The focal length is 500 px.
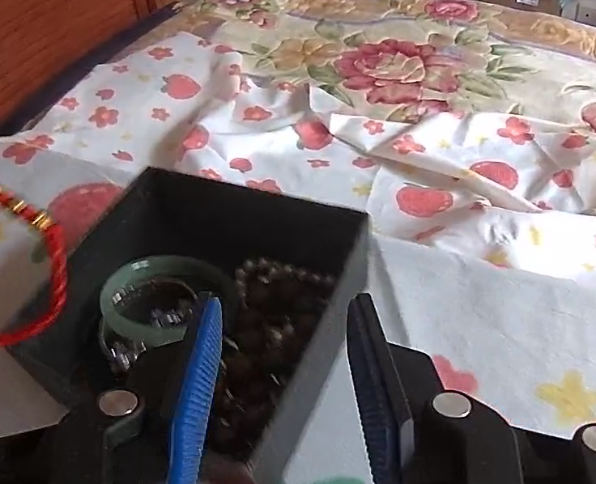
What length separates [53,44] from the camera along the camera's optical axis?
38.68 inches

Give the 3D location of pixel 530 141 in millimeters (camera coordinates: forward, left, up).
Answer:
(770, -396, 162)

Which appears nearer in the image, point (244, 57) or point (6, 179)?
point (6, 179)

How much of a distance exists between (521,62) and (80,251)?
101.5cm

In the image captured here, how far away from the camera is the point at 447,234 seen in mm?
543

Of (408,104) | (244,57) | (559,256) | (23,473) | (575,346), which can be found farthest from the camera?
(244,57)

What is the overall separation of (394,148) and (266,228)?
55.8 cm

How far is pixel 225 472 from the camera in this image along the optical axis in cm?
16.2

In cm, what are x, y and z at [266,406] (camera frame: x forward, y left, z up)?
(19.5, 1.3, -6.7)

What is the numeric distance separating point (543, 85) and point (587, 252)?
1.721ft

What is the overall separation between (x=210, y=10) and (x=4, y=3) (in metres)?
0.531

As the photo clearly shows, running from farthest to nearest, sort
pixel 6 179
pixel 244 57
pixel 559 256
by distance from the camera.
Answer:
pixel 244 57 → pixel 559 256 → pixel 6 179

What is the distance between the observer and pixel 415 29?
3.592 feet

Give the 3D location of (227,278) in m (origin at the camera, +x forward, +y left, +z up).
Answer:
(0.262, 0.037, -0.020)

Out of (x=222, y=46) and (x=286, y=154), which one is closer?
(x=286, y=154)

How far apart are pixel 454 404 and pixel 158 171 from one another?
21.4 cm

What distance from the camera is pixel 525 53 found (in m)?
0.981

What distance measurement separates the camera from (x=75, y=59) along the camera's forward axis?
106.2 cm

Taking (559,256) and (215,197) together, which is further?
(559,256)

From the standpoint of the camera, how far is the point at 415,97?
2.949ft

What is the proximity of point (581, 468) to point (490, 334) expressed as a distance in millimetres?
181

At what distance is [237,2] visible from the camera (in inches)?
47.41

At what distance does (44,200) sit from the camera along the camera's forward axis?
13.52 inches
